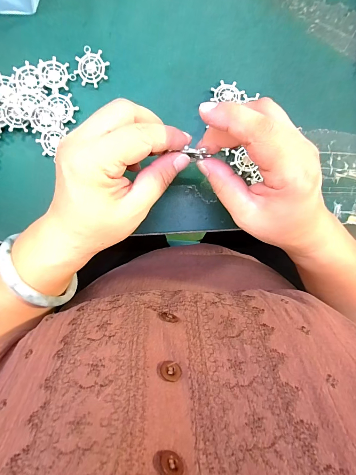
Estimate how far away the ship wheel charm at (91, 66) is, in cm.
25.8
